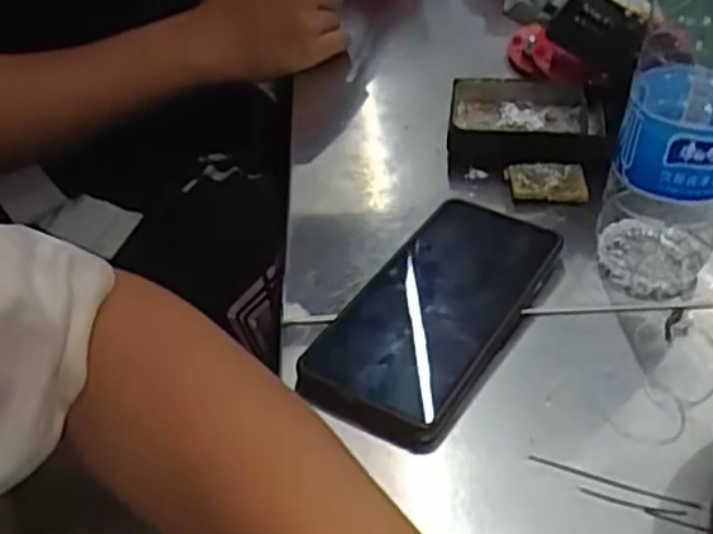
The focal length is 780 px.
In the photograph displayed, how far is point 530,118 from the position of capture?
0.552 meters

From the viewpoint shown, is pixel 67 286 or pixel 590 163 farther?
pixel 590 163

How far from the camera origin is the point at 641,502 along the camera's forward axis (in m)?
0.331

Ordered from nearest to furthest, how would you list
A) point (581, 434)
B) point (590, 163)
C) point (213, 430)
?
1. point (213, 430)
2. point (581, 434)
3. point (590, 163)

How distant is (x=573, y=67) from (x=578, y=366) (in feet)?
0.953

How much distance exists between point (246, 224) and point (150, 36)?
7.57 inches

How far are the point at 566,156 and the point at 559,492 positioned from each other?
25.3cm

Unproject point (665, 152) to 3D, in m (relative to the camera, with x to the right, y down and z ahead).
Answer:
(0.150, -0.056, 0.372)

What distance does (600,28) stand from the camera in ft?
1.705

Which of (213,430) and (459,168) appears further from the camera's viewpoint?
(459,168)

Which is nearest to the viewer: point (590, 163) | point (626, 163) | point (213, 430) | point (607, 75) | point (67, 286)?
point (213, 430)

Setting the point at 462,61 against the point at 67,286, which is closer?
the point at 67,286

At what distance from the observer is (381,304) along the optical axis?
412 millimetres

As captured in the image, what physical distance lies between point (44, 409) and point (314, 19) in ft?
1.389

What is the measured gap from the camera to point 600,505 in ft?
1.078

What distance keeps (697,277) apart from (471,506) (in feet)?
0.669

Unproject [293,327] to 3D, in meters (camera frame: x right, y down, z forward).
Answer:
(-0.034, 0.032, 0.417)

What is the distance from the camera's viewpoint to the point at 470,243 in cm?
44.9

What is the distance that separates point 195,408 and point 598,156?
0.332 metres

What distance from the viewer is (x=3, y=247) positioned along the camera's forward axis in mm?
299

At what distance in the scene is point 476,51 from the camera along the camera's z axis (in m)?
0.811

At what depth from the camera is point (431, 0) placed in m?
0.779

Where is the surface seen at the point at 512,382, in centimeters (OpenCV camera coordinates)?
(7.7, 5.7, 38.3)
